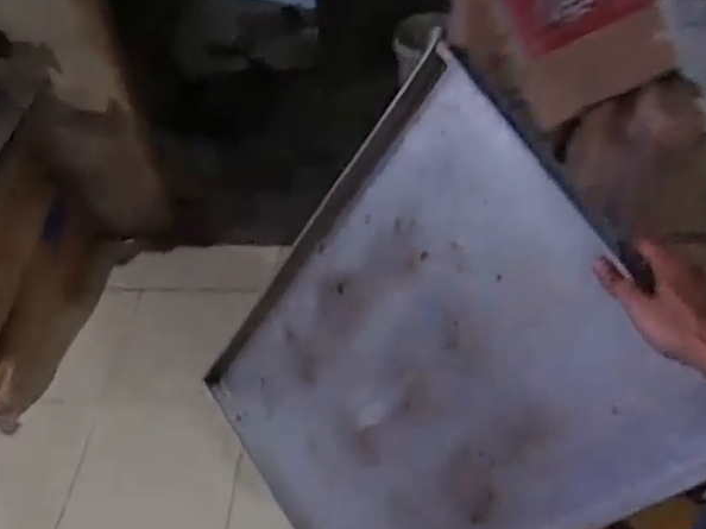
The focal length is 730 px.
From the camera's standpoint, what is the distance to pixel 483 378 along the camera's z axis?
75.2 cm

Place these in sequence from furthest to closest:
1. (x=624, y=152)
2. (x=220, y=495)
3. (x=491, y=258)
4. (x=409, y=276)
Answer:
(x=220, y=495), (x=624, y=152), (x=409, y=276), (x=491, y=258)

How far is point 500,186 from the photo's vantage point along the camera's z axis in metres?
0.69

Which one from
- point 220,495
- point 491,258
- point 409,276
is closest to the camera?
point 491,258

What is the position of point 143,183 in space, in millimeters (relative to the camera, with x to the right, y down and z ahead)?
(-595, -228, 2096)

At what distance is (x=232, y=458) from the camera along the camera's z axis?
1710 millimetres

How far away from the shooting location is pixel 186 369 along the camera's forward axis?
6.836ft

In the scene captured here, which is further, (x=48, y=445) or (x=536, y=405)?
(x=48, y=445)

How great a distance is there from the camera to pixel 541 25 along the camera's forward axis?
101.9 centimetres

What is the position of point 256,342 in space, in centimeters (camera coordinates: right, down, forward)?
(-13.7, 11.2, 103.7)

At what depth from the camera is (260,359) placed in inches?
40.75

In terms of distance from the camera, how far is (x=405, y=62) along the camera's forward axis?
2.68m

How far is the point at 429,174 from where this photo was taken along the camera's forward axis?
746 millimetres

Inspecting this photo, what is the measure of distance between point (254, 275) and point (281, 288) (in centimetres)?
121.3

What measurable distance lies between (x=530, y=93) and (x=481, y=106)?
1.522 feet

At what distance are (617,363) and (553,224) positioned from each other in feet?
0.45

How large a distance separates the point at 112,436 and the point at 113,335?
354 mm

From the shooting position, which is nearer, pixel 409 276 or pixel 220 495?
pixel 409 276

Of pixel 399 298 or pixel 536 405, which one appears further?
pixel 399 298

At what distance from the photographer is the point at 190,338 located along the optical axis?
209.9cm

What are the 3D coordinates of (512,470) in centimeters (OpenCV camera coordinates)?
(17.2, 22.1, 77.9)

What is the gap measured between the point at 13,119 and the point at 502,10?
47.95 inches

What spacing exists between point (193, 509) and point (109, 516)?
0.599 feet
